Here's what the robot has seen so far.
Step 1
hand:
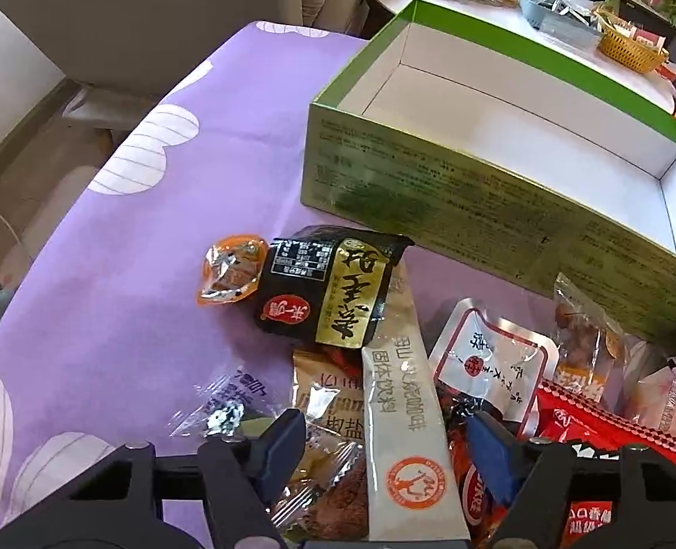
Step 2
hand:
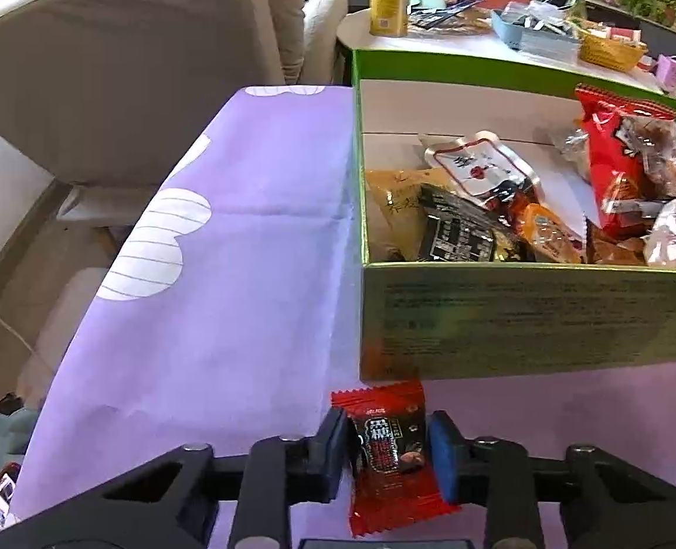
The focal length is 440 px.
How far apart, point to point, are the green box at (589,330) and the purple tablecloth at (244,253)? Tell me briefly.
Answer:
~16.9 cm
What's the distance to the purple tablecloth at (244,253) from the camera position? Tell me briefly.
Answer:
22.8 cm.
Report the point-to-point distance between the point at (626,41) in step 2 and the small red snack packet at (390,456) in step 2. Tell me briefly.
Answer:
Somewhere around 104.1 cm.
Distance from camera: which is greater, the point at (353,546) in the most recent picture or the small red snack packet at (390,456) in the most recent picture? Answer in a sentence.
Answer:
The small red snack packet at (390,456) in the most recent picture is further away.
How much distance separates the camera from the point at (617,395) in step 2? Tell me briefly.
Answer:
16.2 cm or so.
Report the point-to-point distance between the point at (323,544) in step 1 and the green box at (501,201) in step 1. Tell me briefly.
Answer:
About 17.4 cm, straight-line.
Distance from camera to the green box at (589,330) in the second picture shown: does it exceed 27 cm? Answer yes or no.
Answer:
No.
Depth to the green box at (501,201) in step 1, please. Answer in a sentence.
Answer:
It's 19.4 cm away.
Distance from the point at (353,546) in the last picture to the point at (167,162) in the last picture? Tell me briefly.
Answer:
roughly 79.0 cm
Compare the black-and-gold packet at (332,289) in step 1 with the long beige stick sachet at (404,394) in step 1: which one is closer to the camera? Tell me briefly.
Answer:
Going with the long beige stick sachet.
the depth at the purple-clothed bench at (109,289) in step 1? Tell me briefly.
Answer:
20.0 cm or so.
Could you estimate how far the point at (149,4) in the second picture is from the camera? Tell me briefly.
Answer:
About 39.3 cm.
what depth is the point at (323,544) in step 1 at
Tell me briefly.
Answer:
Depth: 5.8 cm.
